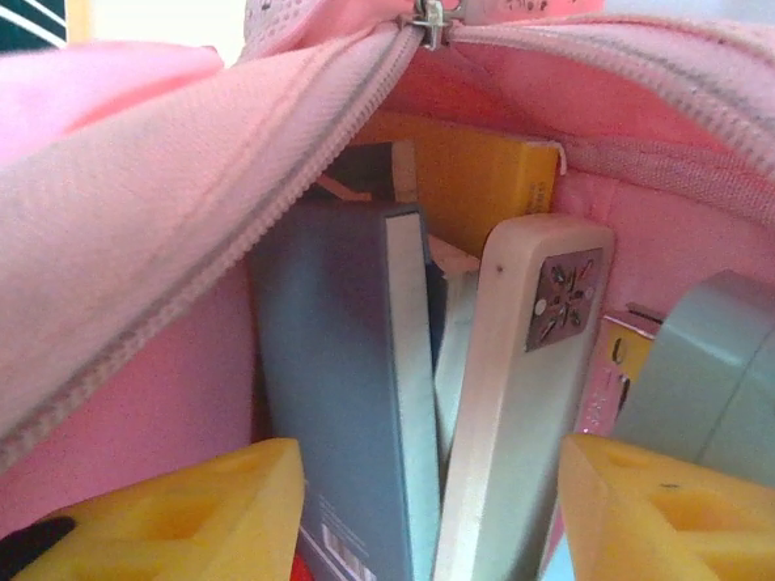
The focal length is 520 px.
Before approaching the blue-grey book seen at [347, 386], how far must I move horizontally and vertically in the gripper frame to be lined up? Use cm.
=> 2.3 left / 2.4 down
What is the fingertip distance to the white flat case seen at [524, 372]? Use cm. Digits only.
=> 3.6
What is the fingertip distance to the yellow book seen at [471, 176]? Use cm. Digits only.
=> 7.7
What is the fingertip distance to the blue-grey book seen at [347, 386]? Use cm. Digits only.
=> 6.2
